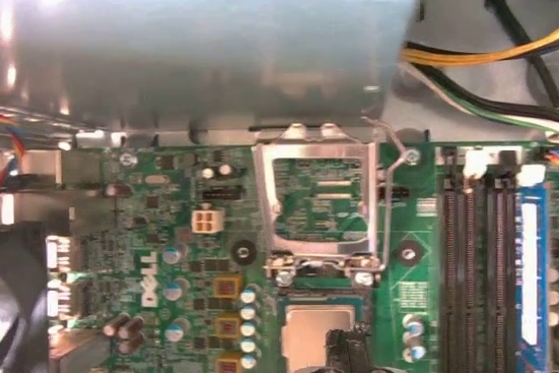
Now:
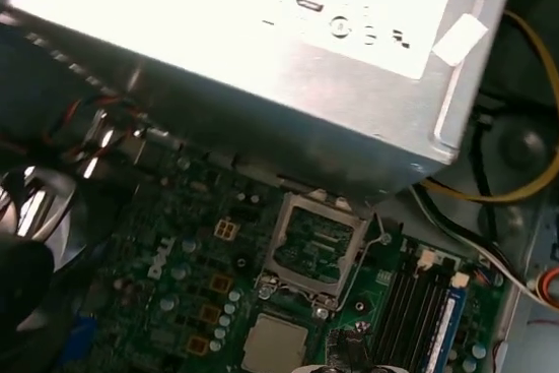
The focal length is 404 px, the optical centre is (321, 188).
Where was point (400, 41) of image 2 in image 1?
out of view
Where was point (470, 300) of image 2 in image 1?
[553, 195]
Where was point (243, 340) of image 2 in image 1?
[280, 345]
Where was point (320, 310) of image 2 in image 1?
[359, 276]
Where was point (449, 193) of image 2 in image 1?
[473, 63]
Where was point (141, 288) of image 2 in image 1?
[141, 323]
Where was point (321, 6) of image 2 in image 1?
out of view
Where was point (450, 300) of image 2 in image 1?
[527, 205]
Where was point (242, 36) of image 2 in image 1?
out of view
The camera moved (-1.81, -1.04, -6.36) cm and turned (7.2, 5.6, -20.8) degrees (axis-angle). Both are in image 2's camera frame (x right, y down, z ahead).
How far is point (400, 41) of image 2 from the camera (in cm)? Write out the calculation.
Match in image 1: out of view, so can't triangulate
Depth ≈ 11.1 cm
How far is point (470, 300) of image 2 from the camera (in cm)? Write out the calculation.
Match in image 1: (553, 195)
Lens distortion: small
Without the rotation = (553, 195) rotated by (-7.2, -5.6, 20.8) degrees = (482, 317)
Disparity in y = 317 − 300 = 17 px
Pixels from centre = 317 − 188 = 129 px
Depth = (focal length × move down − pixels from centre × move ahead) / disparity = (404 × (-1.04) − 129 × (-6.36)) / 17 = (-420.16 − (-820.44)) / 17 = 400.28 / 17 = 23.5 cm
